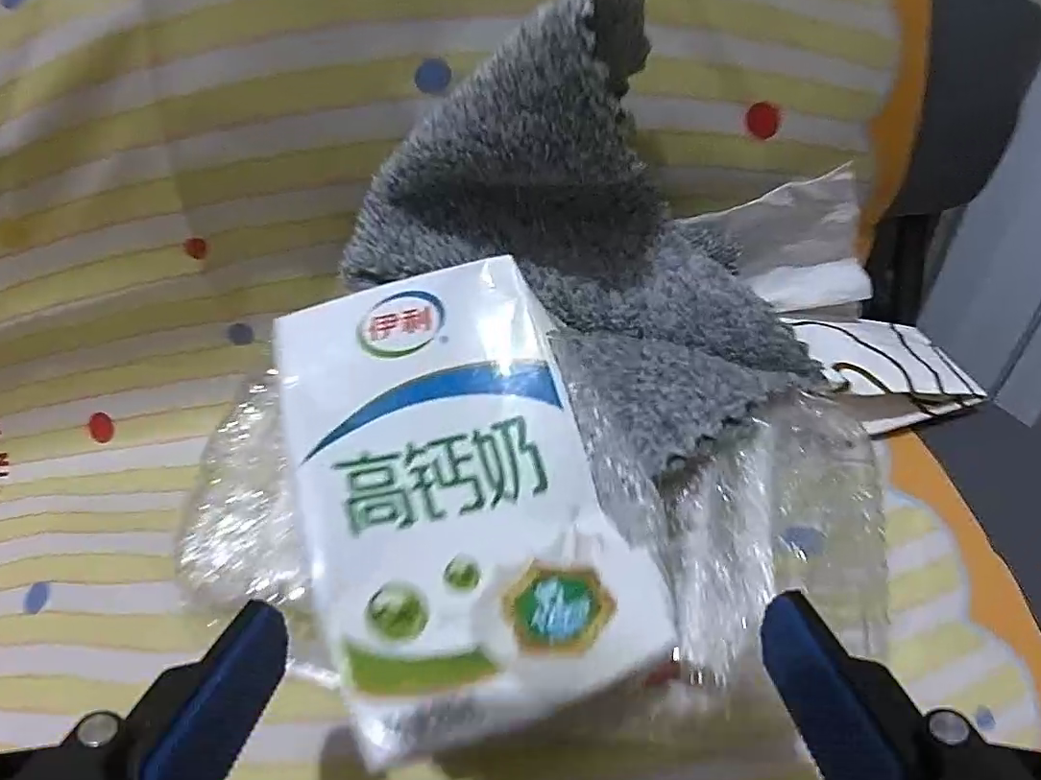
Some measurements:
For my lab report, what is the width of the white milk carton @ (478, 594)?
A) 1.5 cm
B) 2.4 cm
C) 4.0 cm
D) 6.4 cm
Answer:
D) 6.4 cm
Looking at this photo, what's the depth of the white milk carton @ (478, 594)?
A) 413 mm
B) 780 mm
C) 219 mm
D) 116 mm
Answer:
D) 116 mm
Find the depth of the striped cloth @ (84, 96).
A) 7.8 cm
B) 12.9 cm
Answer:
B) 12.9 cm
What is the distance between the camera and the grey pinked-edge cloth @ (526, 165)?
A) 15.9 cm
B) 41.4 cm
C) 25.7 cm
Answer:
A) 15.9 cm
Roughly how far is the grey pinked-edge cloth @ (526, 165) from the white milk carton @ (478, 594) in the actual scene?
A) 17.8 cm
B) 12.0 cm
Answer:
B) 12.0 cm
